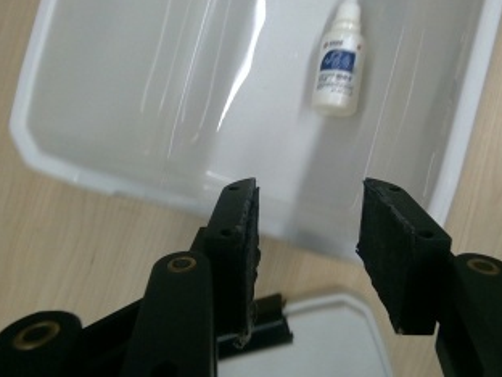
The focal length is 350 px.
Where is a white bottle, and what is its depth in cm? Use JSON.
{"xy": [343, 45], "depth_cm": 24.4}
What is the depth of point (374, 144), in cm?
25.8
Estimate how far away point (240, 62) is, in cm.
26.8
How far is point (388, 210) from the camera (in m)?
0.088
